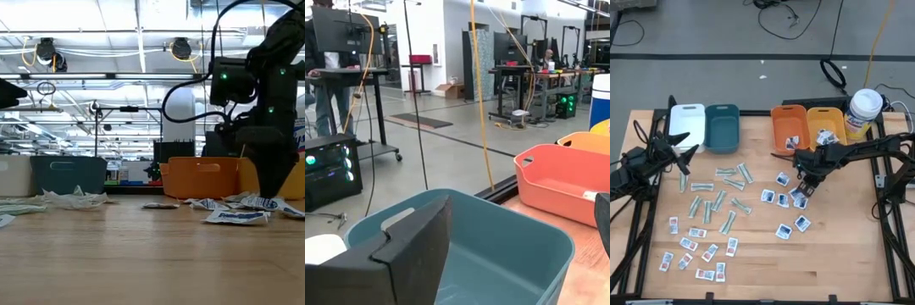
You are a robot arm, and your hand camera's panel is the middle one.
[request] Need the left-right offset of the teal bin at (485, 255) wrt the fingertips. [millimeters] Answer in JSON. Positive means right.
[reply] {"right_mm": -24}
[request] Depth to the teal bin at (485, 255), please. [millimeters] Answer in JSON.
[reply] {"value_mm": 341}
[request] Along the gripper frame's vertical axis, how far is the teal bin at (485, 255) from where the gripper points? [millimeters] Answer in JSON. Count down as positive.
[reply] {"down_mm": 178}
